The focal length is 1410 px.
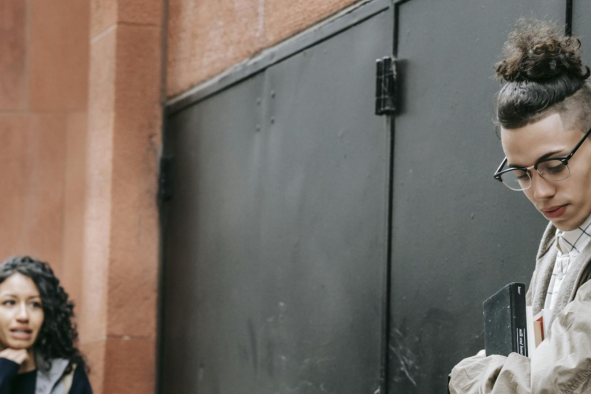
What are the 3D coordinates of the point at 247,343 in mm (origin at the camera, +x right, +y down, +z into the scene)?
(-208, 634, 6118)

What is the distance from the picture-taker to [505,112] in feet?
10.1

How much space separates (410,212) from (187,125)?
232 cm

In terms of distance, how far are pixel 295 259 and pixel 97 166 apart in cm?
189

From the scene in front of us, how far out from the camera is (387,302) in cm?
504

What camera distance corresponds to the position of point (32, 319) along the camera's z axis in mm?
5491

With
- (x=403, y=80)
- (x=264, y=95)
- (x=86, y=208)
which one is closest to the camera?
(x=403, y=80)

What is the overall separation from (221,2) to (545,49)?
3811 millimetres

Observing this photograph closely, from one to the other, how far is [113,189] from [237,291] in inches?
44.7

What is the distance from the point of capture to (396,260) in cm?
500

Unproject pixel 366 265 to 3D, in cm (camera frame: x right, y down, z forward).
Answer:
(26, 25, 521)

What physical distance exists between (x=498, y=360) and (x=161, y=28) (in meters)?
4.66

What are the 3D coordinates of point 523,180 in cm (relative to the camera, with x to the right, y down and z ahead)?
(49, -3, 310)

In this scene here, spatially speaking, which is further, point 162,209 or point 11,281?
point 162,209

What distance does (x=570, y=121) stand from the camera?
3037 millimetres

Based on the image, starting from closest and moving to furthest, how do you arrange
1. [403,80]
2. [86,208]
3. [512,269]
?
[512,269]
[403,80]
[86,208]

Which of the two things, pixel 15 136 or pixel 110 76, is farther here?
pixel 15 136

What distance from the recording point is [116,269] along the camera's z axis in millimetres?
7050

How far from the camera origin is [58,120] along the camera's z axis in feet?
28.9

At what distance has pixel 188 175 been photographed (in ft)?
22.8

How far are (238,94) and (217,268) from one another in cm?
80

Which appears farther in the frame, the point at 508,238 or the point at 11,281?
the point at 11,281

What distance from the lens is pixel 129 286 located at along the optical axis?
7063mm
